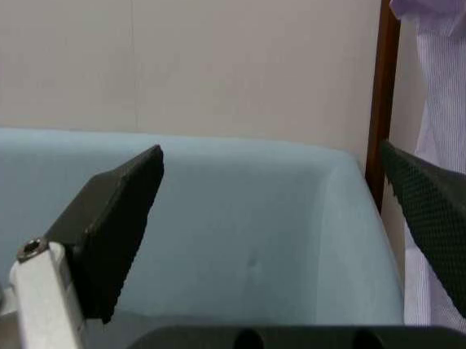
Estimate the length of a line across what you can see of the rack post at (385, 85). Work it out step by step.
Real size ≈ 5.3 cm
Edges: (373, 84), (394, 86)
Size in the image = √((394 − 373)² + (86 − 84)²) = 21 px
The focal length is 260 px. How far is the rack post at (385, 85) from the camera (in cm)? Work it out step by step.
Depth = focal length × real size ÷ size in the image = 260 × 5.3 ÷ 21 = 65.6 cm
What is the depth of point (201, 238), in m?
0.730
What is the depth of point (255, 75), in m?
0.725
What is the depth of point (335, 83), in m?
0.705
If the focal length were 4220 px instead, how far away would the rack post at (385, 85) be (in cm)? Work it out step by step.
Depth = focal length × real size ÷ size in the image = 4220 × 5.3 ÷ 21 = 1065.0 cm
